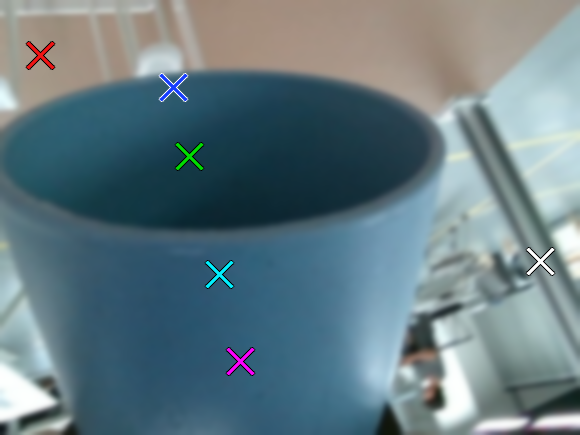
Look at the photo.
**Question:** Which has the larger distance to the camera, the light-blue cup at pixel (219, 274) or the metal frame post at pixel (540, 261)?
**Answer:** metal frame post

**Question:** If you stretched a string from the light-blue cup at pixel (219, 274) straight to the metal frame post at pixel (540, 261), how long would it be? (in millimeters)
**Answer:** 803

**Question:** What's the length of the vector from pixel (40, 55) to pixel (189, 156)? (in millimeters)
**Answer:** 349

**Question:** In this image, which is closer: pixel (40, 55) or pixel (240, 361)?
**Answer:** pixel (240, 361)

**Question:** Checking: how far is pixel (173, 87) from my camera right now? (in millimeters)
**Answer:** 116

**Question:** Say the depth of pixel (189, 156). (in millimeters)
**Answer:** 125

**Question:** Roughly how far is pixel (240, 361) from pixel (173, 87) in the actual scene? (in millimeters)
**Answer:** 67

